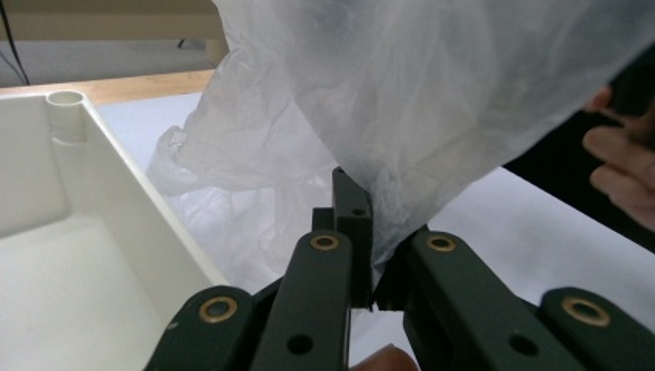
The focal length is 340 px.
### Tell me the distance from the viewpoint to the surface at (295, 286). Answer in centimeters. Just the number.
6.1

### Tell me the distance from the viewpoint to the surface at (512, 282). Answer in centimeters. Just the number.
26.6

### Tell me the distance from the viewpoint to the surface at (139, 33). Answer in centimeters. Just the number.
130.0

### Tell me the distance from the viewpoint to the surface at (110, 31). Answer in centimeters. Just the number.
123.0

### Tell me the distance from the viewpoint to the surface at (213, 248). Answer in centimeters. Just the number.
22.5

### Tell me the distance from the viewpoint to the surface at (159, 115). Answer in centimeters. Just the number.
34.1

